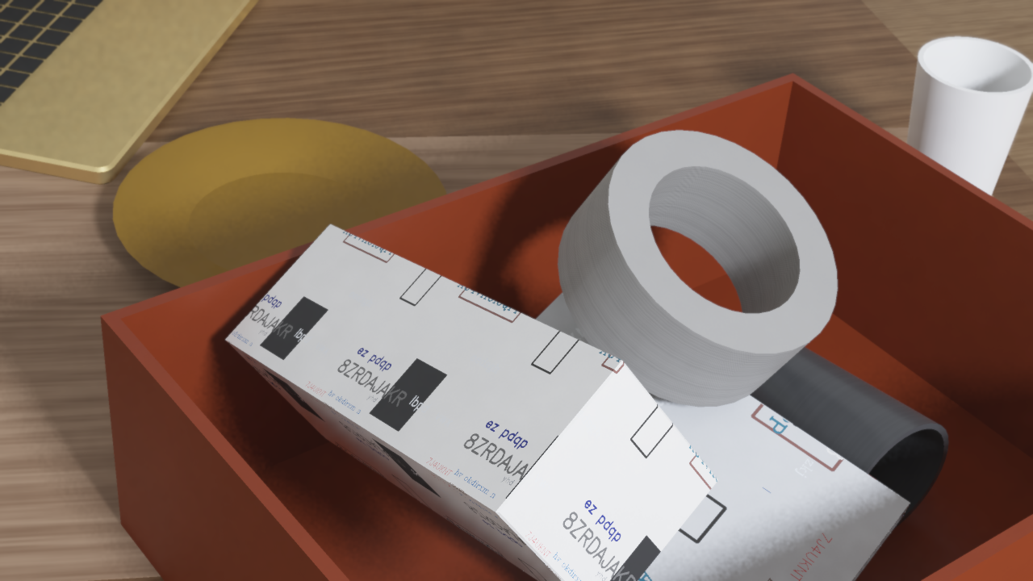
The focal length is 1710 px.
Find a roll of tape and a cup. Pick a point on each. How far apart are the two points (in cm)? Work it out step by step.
Roll of tape: pixel (731, 227), depth ~ 78.8 cm
Cup: pixel (967, 115), depth ~ 93.3 cm
Difference in the image plane ~ 16.1 cm
Depth difference = 93.3 - 78.8 = 14.5 cm
Distance = sqrt(difference in the image plane**2 + depth difference**2) = sqrt(16.1**2 + 14.5**2) = 21.7 cm
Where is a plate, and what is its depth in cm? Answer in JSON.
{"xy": [260, 193], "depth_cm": 99.4}
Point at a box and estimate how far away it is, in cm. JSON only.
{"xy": [477, 411], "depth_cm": 60.7}
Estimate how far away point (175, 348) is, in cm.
73.4
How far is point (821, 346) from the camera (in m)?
0.914
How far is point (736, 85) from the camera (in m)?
1.142
